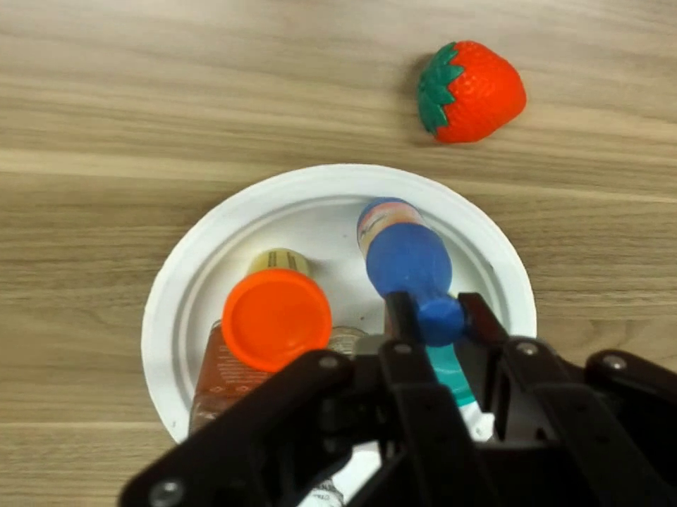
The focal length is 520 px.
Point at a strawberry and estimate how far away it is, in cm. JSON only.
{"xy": [472, 99], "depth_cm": 22.3}
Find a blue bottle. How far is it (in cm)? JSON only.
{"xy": [404, 251], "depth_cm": 18.8}
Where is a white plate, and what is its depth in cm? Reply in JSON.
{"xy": [294, 212], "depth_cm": 26.6}
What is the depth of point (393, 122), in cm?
26.5
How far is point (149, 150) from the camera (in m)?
0.260
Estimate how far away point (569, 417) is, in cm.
9.4
